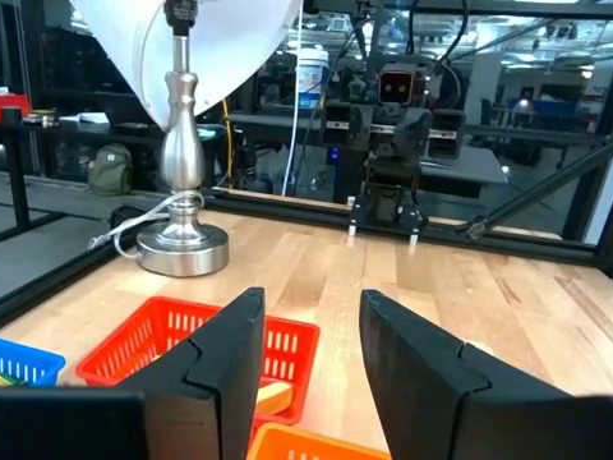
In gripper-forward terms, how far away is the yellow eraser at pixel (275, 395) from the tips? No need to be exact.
15 centimeters
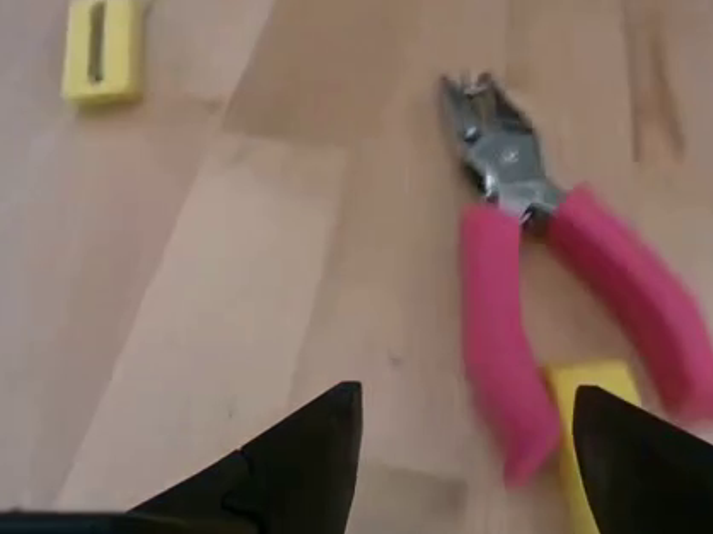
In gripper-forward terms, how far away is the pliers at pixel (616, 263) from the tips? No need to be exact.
5 centimeters
